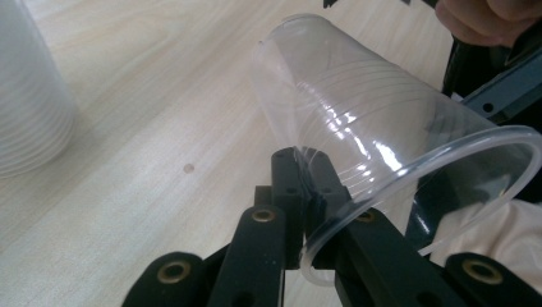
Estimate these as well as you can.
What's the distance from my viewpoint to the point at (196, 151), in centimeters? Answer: 18 cm
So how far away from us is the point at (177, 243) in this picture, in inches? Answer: 6 in
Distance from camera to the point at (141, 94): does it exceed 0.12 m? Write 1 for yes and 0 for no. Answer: 1
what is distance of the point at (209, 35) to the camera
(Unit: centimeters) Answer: 23 cm
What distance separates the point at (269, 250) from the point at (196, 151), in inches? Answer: 5 in
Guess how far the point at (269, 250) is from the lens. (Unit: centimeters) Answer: 6 cm
